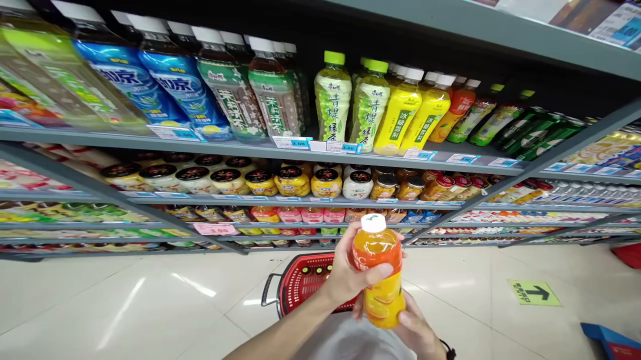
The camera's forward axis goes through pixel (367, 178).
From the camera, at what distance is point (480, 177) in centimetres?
62.1

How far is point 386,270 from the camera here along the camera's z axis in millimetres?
176

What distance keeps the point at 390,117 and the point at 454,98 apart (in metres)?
0.239

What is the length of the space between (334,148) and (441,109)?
24.0 centimetres

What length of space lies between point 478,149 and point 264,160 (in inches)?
30.78

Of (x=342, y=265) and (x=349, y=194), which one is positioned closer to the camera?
(x=342, y=265)

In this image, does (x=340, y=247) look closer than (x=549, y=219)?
Yes

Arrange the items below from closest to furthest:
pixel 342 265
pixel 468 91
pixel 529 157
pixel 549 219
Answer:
pixel 342 265 < pixel 468 91 < pixel 529 157 < pixel 549 219

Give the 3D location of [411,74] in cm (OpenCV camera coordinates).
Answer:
(7.5, -23.5, 27.1)

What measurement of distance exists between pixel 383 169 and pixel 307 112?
0.336 metres

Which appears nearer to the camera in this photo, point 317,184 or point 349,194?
point 317,184

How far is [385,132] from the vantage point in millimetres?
343

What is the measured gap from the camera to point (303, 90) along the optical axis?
0.366 metres

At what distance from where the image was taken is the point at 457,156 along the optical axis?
41.4 cm

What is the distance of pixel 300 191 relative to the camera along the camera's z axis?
1.792ft

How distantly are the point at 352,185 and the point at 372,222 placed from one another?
34.2cm

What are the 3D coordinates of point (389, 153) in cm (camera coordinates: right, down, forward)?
(5.4, -8.1, 38.7)

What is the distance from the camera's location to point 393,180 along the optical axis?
0.551 m

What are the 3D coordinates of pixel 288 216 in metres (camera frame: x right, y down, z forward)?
(-0.342, 0.222, 0.695)

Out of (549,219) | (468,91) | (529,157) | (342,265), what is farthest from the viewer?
(549,219)

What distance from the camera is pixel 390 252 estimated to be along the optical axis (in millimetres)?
197

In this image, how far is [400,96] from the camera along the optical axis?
282 mm

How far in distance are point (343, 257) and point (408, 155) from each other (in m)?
0.309
